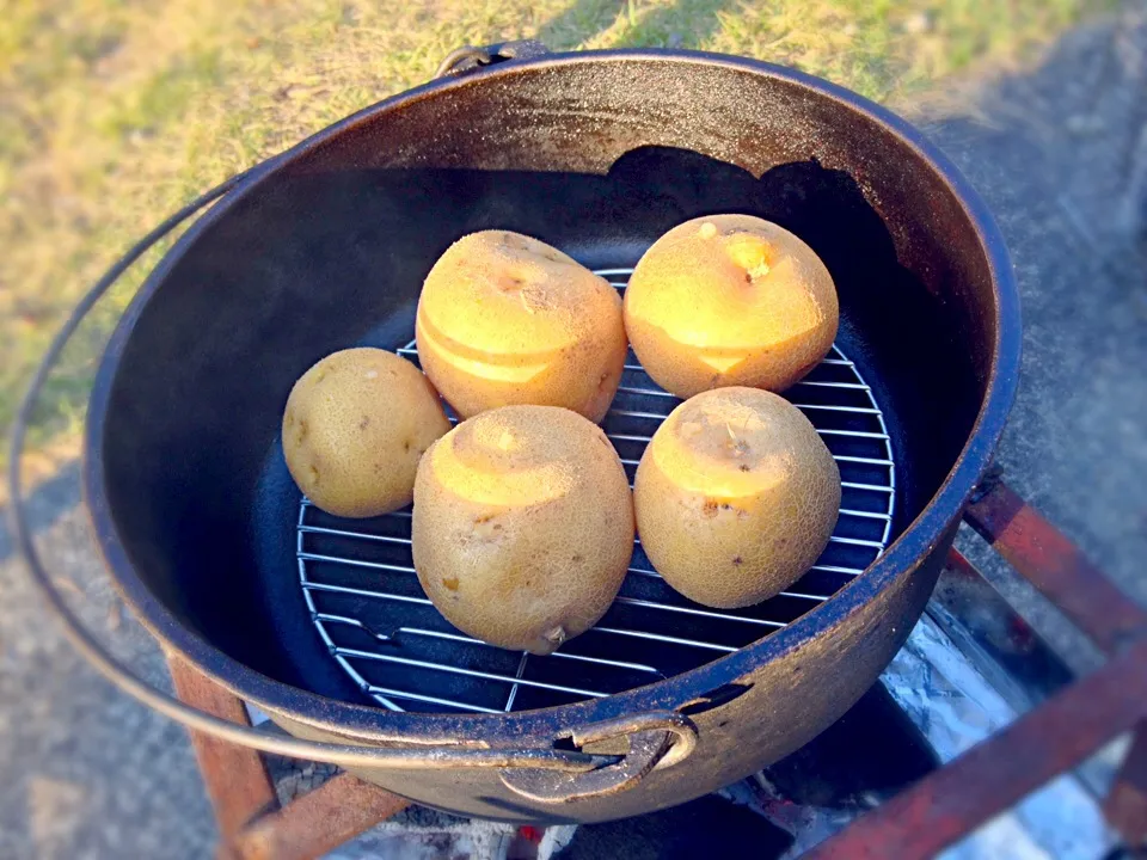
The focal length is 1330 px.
How wide does the hand have to open to take the golden brown potato @ 523,526? [inches] Return JSON. Answer: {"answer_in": 3.2}
Whats the length of the pot rim @ 620,701
[inches] Return JSON. Answer: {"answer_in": 11.0}
Along the viewing direction, how far away is the wire cooking rack @ 642,613? [inches] Return JSON. Answer: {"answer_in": 19.3}
What is the length of the wire cooking rack @ 642,613 at its widest or tallest, whichever is longer? [inches] Return JSON. Answer: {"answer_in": 8.8}
